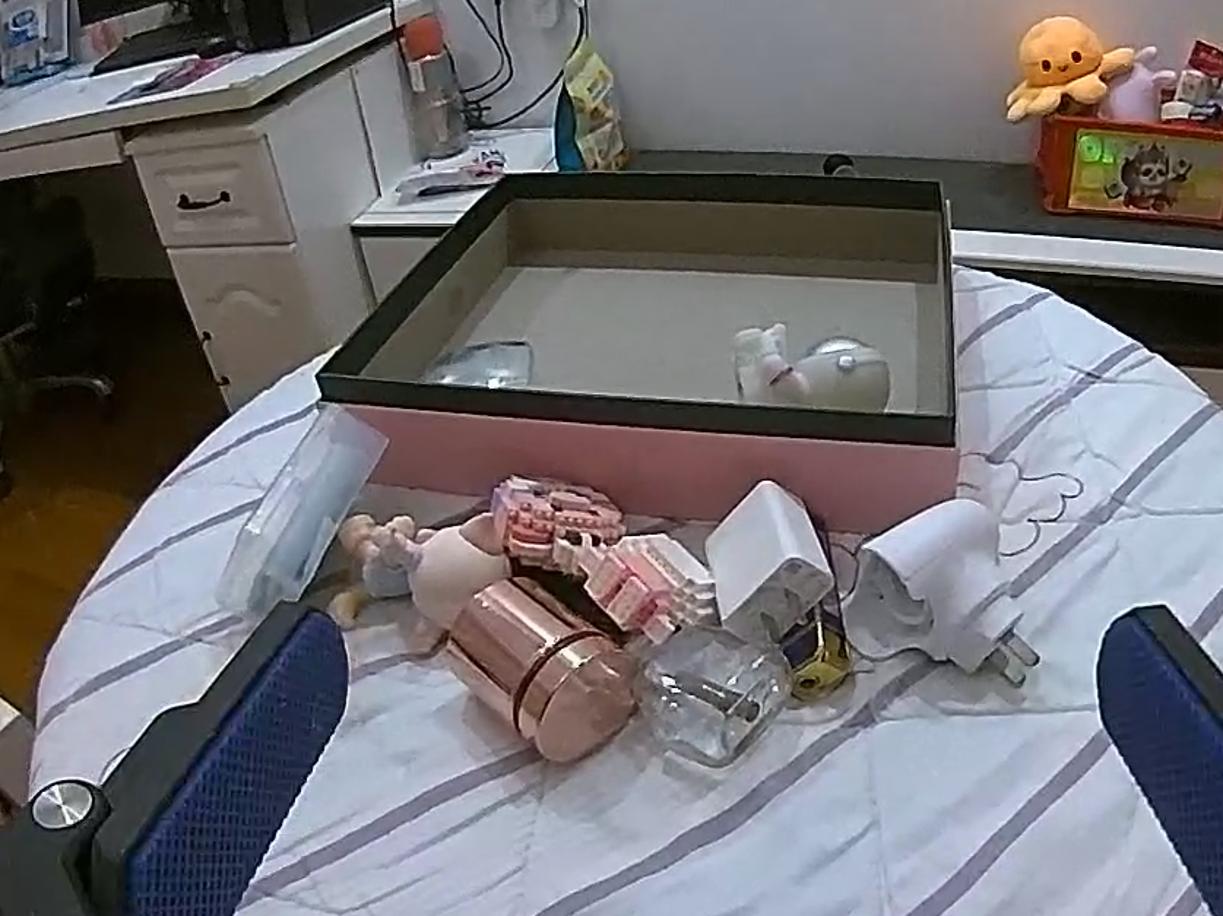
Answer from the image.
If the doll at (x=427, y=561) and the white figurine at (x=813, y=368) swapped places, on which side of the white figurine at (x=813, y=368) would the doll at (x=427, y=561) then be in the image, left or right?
right
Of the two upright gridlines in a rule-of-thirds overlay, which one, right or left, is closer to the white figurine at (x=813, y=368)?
right
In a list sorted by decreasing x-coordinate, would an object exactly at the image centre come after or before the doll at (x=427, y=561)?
before
